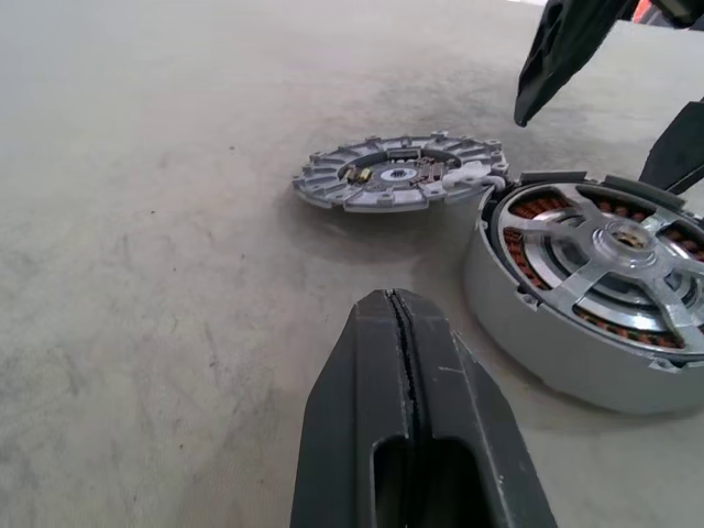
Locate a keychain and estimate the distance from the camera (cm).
I can't answer that: there isn't a keychain in the photo.
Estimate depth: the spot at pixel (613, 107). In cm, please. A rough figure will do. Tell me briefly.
28 cm, roughly.
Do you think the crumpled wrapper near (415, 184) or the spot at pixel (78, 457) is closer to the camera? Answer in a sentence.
I don't see a crumpled wrapper.
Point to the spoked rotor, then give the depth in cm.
(612, 249), 12 cm
